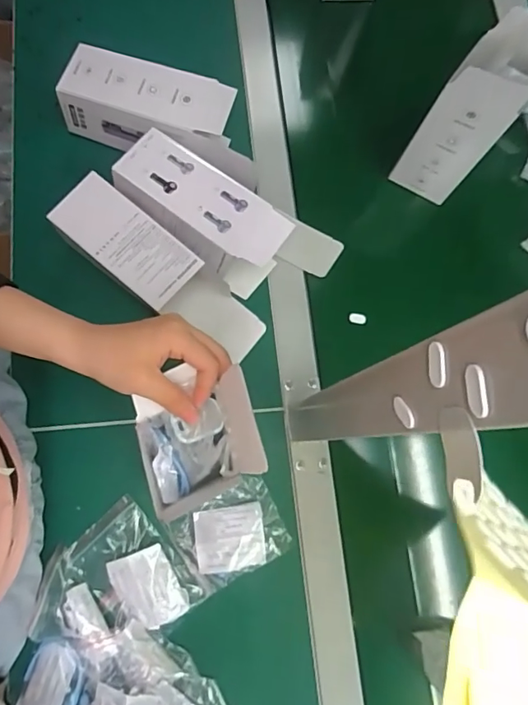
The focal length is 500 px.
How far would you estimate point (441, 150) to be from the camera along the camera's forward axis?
1.805ft

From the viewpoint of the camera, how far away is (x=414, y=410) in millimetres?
234

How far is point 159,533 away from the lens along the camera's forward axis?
1.653 ft

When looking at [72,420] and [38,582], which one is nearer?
[38,582]

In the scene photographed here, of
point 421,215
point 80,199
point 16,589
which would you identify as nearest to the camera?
point 16,589

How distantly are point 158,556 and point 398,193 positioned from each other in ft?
2.325

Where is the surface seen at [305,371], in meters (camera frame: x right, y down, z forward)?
(0.039, 0.019, 0.562)

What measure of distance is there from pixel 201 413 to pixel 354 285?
0.660m

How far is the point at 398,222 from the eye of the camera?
35.72 inches

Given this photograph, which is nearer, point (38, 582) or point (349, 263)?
point (38, 582)

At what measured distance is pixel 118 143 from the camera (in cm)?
57.3

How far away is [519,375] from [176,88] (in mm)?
507

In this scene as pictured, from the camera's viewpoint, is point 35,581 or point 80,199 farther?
point 80,199

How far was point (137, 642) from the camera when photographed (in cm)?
47.6

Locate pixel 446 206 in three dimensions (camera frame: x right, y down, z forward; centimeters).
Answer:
(29.1, -24.4, 85.7)

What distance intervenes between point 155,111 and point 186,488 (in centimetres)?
39.6

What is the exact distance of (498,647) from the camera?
0.313 meters

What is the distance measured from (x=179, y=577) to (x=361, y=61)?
980mm

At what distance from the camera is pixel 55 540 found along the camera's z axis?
1.598 feet

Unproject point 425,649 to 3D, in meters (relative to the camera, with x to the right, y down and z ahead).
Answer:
(0.145, 0.278, 0.510)

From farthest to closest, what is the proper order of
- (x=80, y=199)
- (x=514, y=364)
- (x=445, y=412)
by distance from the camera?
(x=80, y=199)
(x=445, y=412)
(x=514, y=364)

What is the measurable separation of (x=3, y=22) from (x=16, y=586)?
3.879 feet

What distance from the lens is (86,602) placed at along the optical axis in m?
0.484
